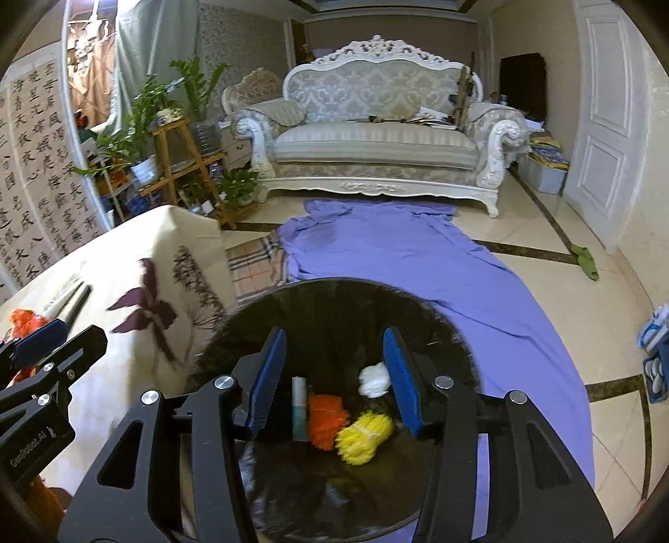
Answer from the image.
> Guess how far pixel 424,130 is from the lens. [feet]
4.2
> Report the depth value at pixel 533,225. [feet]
4.3
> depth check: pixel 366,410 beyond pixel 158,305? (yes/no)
Yes
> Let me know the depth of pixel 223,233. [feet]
5.0
